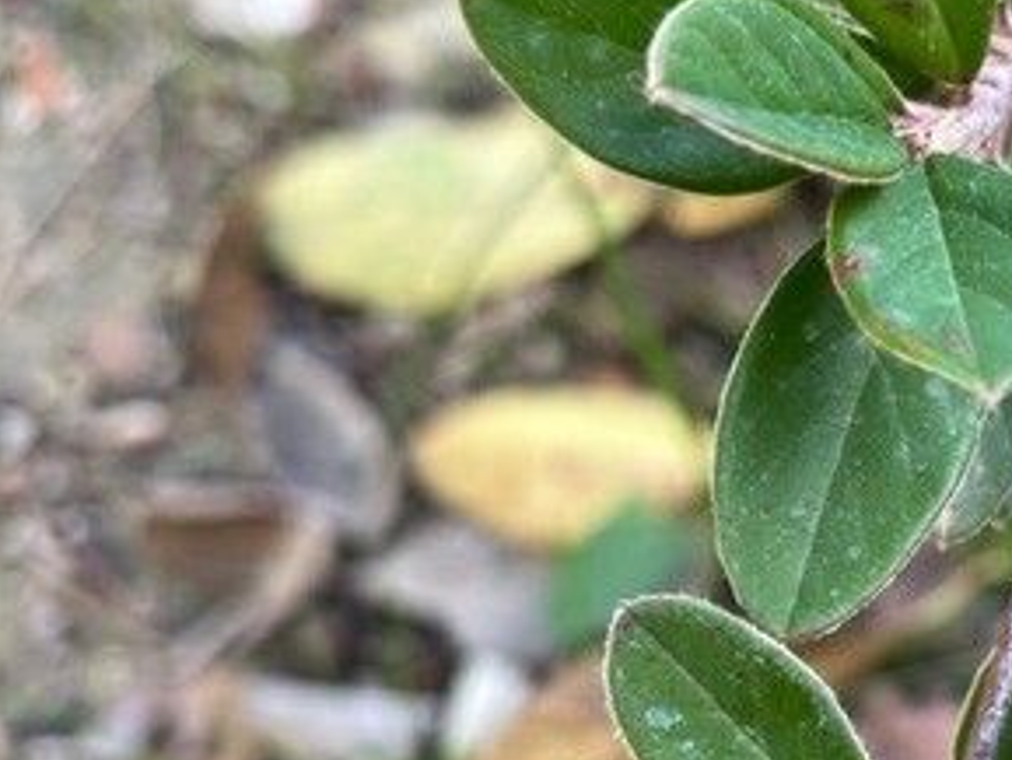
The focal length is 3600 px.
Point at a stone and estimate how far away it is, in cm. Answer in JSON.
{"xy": [341, 730], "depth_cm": 29.0}
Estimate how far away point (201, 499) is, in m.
0.30
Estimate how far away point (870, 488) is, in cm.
17.6
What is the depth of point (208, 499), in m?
0.30
